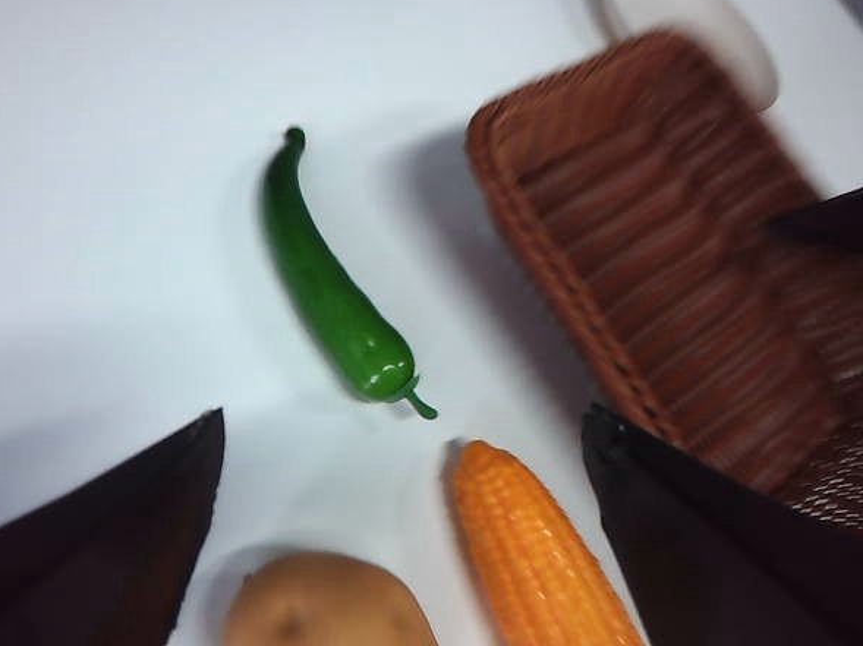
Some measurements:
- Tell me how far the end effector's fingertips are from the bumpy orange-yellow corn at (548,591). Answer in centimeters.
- Around 16.2 cm, I'd say.
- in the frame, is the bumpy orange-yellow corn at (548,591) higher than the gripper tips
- No.
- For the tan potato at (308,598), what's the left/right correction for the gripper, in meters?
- Probably 0.031 m left.
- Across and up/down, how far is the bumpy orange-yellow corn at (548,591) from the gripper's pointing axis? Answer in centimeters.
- Move 5.5 cm right and 12.5 cm down.
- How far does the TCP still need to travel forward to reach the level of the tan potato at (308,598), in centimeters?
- 5.0 cm along the approach axis.
